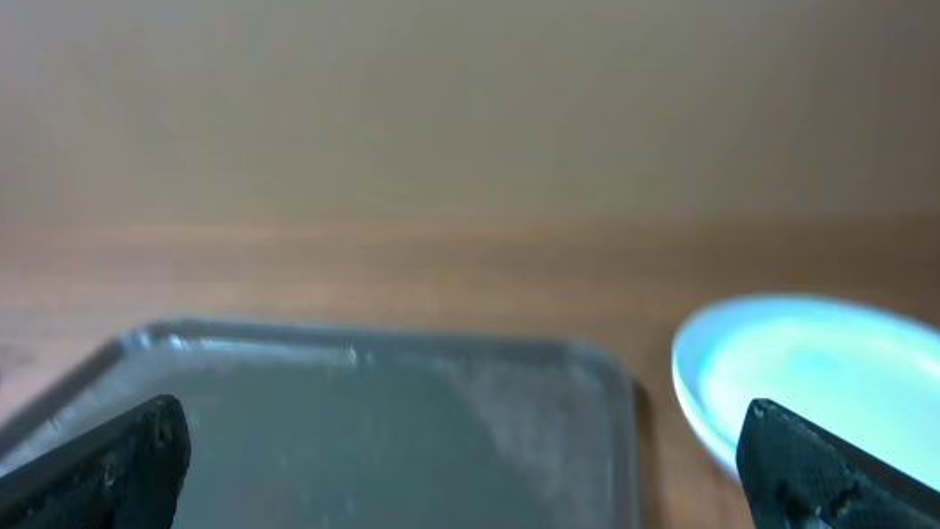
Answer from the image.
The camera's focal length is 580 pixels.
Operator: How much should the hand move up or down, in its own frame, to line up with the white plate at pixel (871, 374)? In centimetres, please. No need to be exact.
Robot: Down: 17 centimetres.
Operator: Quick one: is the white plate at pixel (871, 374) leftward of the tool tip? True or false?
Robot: False.
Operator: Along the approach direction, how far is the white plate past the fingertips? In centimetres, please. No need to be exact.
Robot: Approx. 22 centimetres.
